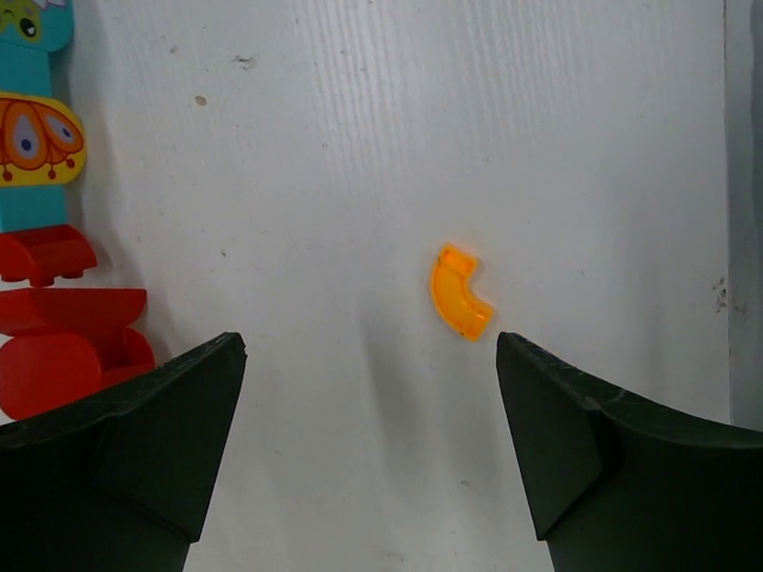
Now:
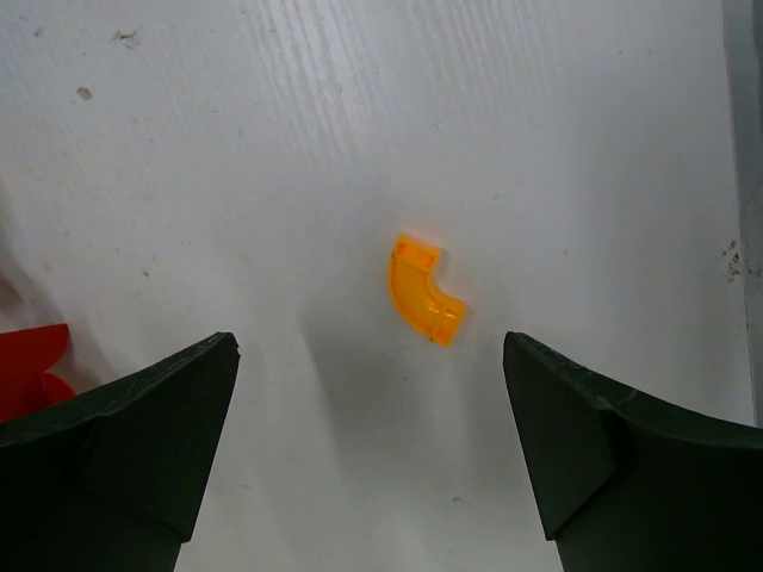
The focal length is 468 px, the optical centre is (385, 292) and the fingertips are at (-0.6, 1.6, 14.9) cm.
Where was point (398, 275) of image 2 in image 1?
[439, 277]
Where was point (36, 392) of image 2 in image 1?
[116, 343]
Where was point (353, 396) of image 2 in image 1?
[390, 379]
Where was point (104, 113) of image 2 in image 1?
[214, 118]
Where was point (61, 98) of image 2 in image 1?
[180, 102]
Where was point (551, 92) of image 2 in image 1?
[583, 143]
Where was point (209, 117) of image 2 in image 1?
[300, 130]
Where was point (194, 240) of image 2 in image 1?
[271, 230]
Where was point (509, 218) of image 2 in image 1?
[538, 240]
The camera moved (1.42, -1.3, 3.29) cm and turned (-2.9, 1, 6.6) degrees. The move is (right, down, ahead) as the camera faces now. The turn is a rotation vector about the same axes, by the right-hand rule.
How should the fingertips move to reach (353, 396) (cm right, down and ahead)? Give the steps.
Same point in image 1: (390, 379)
Lens distortion: small
Without the rotation = (390, 379) rotated by (2.9, -1, -6.6) degrees = (390, 354)
Parallax in y = 354 - 396 = -42 px
Pixels from centre = 354 - 292 = 62 px
Depth = (focal length · move down - pixels from centre · move ahead) / parallax = (468 · (-1.3) - 62 · 3.29) / (-42) = (-608.4 - 203.98) / (-42) = -812.38 / (-42) = 19.3 cm
Right of the camera = (x - centre x) · depth / focal length = (353 - 385) · 19.3 / 468 = -1.3 cm
Down from the camera = (y - centre y) · depth / focal length = (396 - 292) · 19.3 / 468 = 4.3 cm
Offset = (right, down, depth) - fingertips = (-1.3, 4.3, 19.3) - (-0.6, 1.6, 14.9) = (-0.7, 2.7, 4.4) cm
Is that point where the fingertips would close? no
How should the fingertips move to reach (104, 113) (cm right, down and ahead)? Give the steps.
Same point in image 1: (214, 118)
Lens distortion: small
Without the rotation = (214, 118) rotated by (2.9, -1, -6.6) degrees = (180, 111)
Parallax in x = 180 - 104 = 76 px
Pixels from centre = 180 - 385 = -205 px
Depth = (focal length · move right - pixels from centre · move ahead) / parallax = (468 · 1.42 - (-205) · 3.29) / 76 = (664.56 - (-674.45)) / 76 = 1339.01 / 76 = 17.6 cm
Right of the camera = (x - centre x) · depth / focal length = (104 - 385) · 17.6 / 468 = -10.6 cm
Down from the camera = (y - centre y) · depth / focal length = (113 - 292) · 17.6 / 468 = -6.7 cm
Offset = (right, down, depth) - fingertips = (-10.6, -6.7, 17.6) - (-0.6, 1.6, 14.9) = (-10.0, -8.3, 2.7) cm
Is that point where the fingertips would close? no
